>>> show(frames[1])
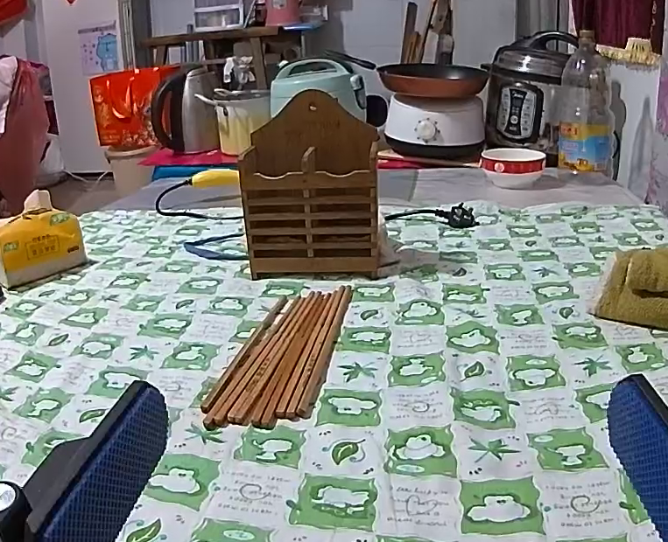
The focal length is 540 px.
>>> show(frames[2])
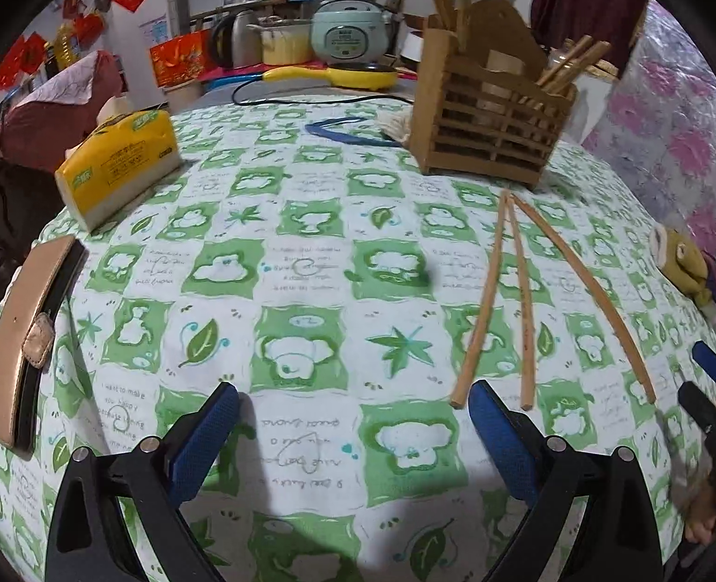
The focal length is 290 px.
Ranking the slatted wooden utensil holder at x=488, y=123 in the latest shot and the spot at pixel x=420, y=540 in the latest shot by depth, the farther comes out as the slatted wooden utensil holder at x=488, y=123 in the latest shot.
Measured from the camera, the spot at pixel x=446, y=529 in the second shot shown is 8.2 cm away.
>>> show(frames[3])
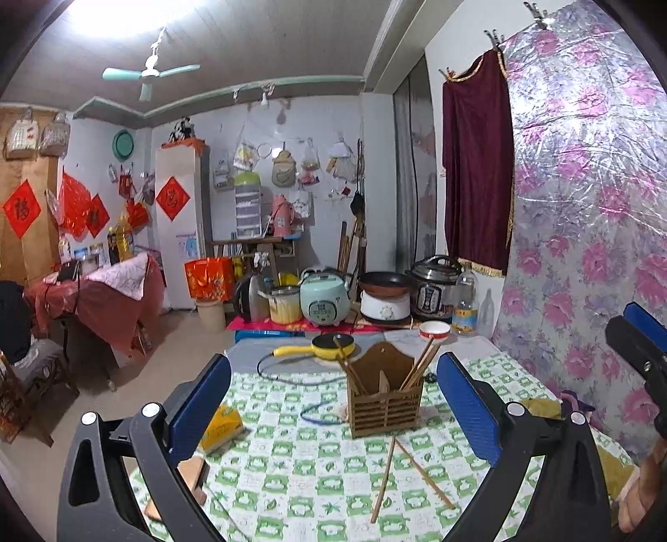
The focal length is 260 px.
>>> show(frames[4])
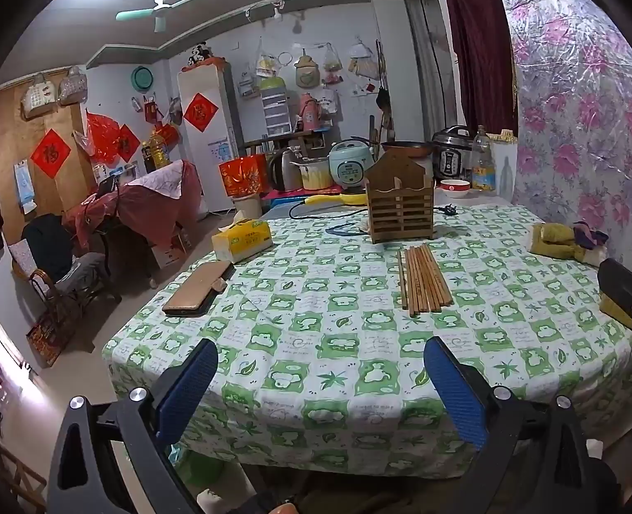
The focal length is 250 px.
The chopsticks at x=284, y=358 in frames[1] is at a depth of 43.1 cm.
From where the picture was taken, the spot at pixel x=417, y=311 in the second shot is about 14.8 cm away.
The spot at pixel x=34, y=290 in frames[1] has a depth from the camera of 57.2 cm.
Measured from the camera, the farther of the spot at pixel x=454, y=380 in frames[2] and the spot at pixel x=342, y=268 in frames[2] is the spot at pixel x=342, y=268 in frames[2].
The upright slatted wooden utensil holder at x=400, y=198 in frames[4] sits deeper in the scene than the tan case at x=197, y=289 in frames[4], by 8.8 cm.
